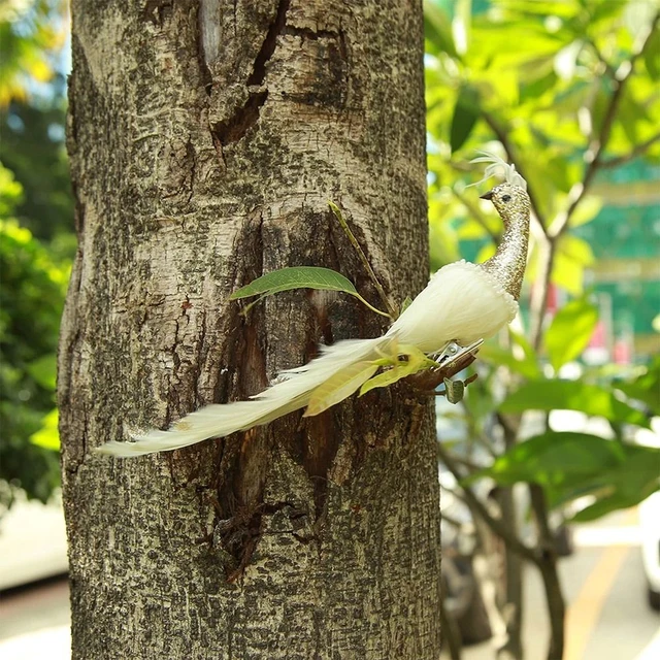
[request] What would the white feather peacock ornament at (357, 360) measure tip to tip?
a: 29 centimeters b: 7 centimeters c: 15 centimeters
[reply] a
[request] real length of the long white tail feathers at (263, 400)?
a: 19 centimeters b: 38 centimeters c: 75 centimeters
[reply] a
